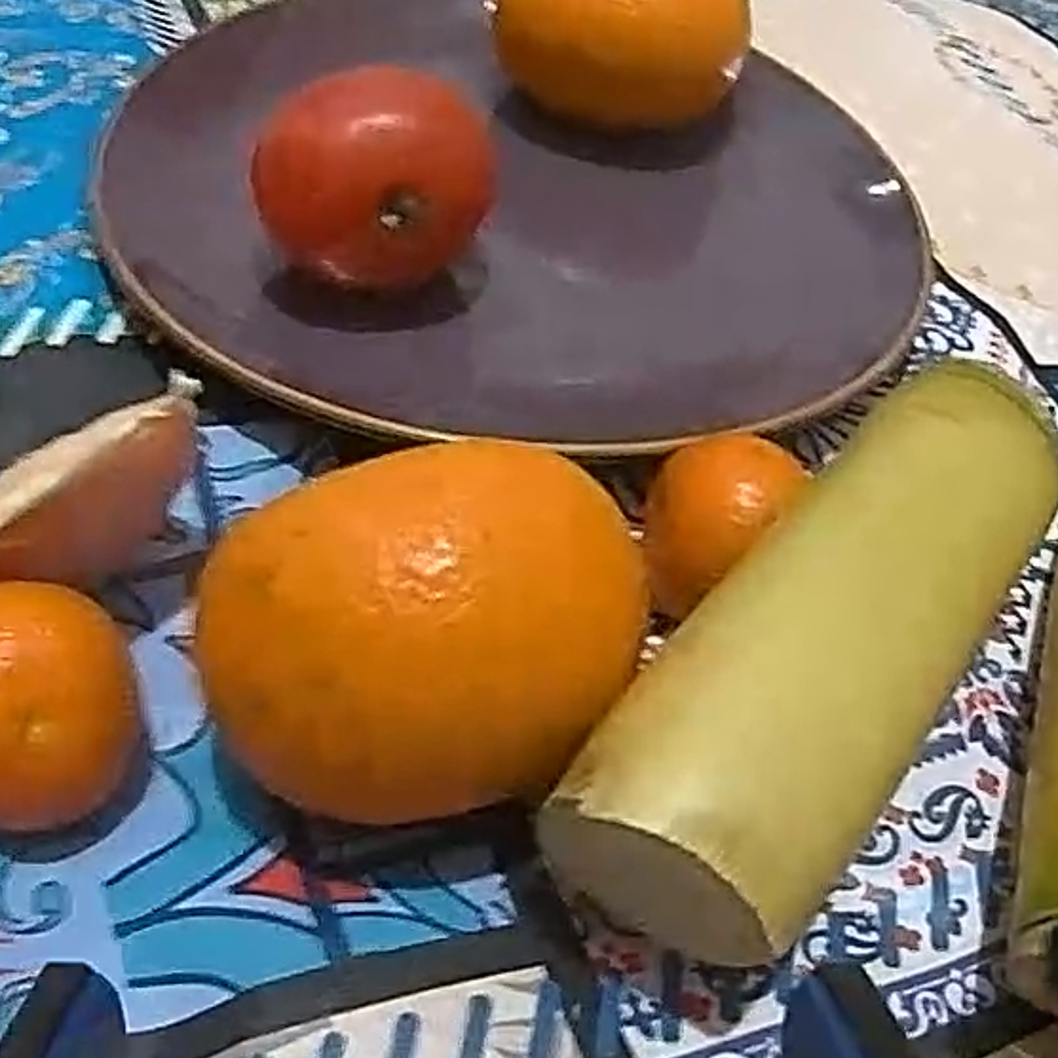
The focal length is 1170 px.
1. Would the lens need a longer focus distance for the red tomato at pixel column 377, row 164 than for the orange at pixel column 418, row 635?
yes
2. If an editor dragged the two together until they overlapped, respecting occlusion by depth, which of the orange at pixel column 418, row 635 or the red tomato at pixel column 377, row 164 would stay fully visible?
the orange
